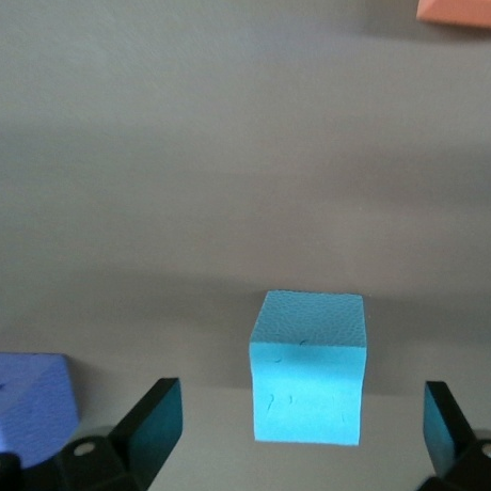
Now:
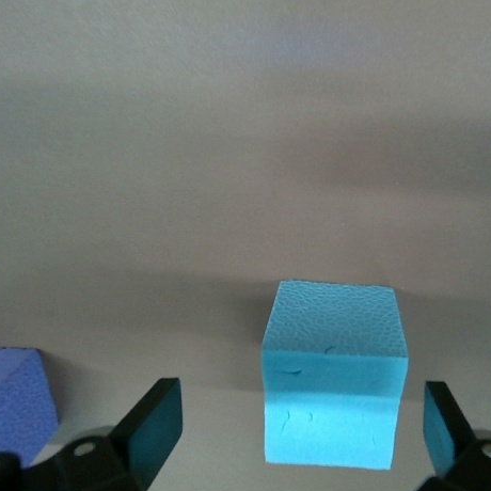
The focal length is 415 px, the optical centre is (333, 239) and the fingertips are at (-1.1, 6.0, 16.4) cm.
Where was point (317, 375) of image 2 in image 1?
[295, 362]
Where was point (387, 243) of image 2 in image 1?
[356, 257]
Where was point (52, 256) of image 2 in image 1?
[78, 274]
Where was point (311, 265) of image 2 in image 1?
[292, 277]
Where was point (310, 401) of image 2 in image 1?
[289, 386]
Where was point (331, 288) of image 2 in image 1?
[309, 296]
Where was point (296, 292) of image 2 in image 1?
[280, 300]
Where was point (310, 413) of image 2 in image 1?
[290, 396]
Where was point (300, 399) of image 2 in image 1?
[281, 384]
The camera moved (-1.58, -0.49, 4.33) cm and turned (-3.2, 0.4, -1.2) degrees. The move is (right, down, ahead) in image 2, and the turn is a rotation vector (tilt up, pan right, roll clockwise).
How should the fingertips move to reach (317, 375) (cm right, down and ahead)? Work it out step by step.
Same point in image 1: (295, 362)
Lens distortion: small
Without the rotation = (295, 362) rotated by (3.2, -0.4, 1.2) degrees = (290, 336)
Shift in y = 336 - 375 = -39 px
Pixels from centre = 336 - 239 = 97 px
Depth = (focal length * move down - pixels from centre * move ahead) / shift = (415 * (-0.49) - 97 * 4.33) / (-39) = (-203.35 - 420.01) / (-39) = -623.36 / (-39) = 16.0 cm
Right of the camera = (x - centre x) * depth / focal length = (317 - 333) * 16.0 / 415 = -0.6 cm
Down from the camera = (y - centre y) * depth / focal length = (375 - 239) * 16.0 / 415 = 5.2 cm
From the fingertips = (right, down, depth) - fingertips = (-0.6, 5.2, 16.0) - (-1.1, 6.0, 16.4) = (0.5, -0.8, -0.4) cm
Between the fingers? yes
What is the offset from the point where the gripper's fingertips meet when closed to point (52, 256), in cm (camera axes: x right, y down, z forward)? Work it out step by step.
Same point in image 1: (78, 274)
Lens distortion: small
Without the rotation = (78, 274) rotated by (3.2, -0.4, 1.2) degrees = (74, 245)
Shift in x = 74 - 52 = 22 px
Pixels from centre = 74 - 333 = -259 px
Depth = (focal length * move right - pixels from centre * move ahead) / shift = (415 * (-1.58) - (-259) * 4.33) / 22 = (-655.7 - (-1121.47)) / 22 = 465.77 / 22 = 21.2 cm
Right of the camera: about -14.6 cm
Down from the camera: about 0.9 cm
From the fingertips = (right, down, depth) - fingertips = (-14.6, 0.9, 21.2) - (-1.1, 6.0, 16.4) = (-13.5, -5.1, 4.8) cm
Between the fingers? no
